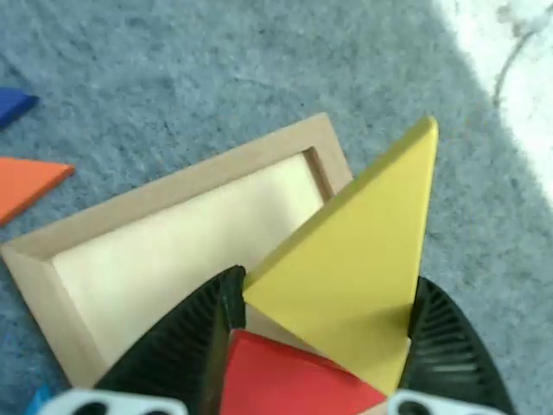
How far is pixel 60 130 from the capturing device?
13.8cm

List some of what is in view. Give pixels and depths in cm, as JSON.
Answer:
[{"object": "square wooden tray", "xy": [165, 201], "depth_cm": 13.7}, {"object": "red triangle", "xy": [289, 384], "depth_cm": 14.5}, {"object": "yellow triangle", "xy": [363, 260], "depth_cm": 10.6}]

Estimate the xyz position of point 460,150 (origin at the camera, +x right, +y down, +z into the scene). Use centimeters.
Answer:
(7.3, -2.4, 16.5)

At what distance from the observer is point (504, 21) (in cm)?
16.7

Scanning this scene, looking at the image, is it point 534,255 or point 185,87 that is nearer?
point 185,87

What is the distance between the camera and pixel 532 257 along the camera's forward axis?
0.17 m

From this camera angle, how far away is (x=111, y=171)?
14.1 centimetres

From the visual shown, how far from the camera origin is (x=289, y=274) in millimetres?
110

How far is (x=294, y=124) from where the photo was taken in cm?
14.5

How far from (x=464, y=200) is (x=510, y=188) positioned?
2.2 cm

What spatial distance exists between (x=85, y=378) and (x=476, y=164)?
0.562 feet

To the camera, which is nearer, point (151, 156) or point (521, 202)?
point (151, 156)

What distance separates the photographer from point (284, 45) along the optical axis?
151 mm

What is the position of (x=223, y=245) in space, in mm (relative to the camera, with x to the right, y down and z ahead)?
(-24, 14, 146)

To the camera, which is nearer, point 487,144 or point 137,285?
point 137,285

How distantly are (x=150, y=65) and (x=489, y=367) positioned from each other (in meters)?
0.14

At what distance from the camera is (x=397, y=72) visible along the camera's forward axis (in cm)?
15.9

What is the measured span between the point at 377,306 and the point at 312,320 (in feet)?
0.06
